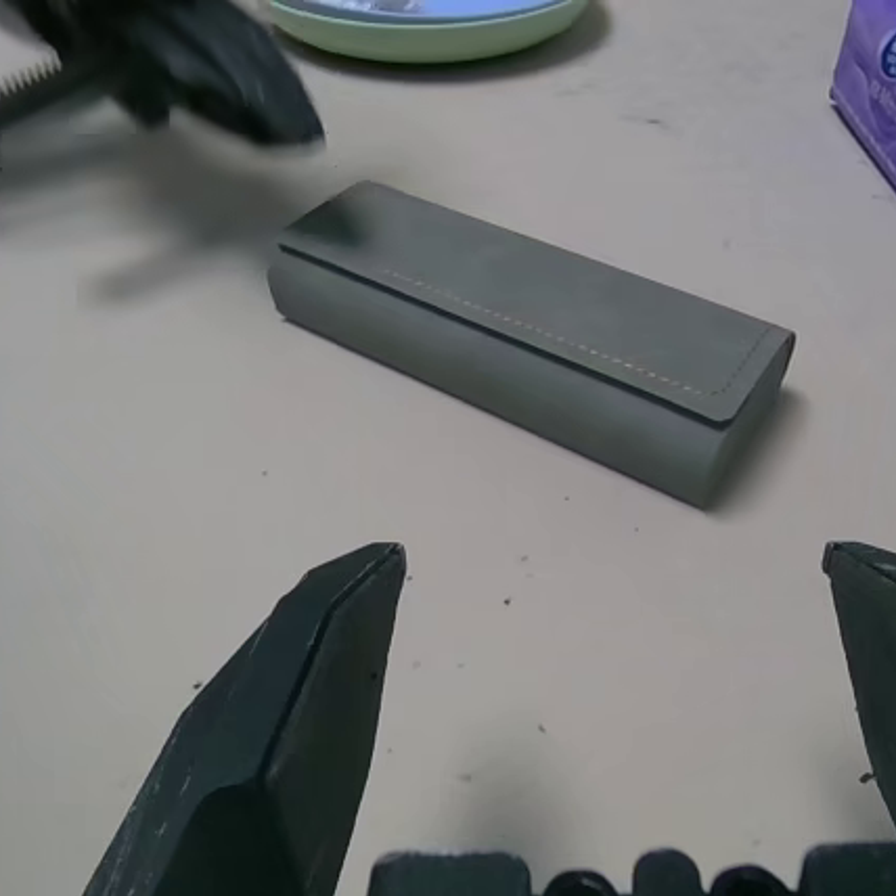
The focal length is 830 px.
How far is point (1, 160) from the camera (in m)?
0.328
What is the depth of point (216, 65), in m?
0.235
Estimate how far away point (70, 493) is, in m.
0.209
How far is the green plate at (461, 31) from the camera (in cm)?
41.6
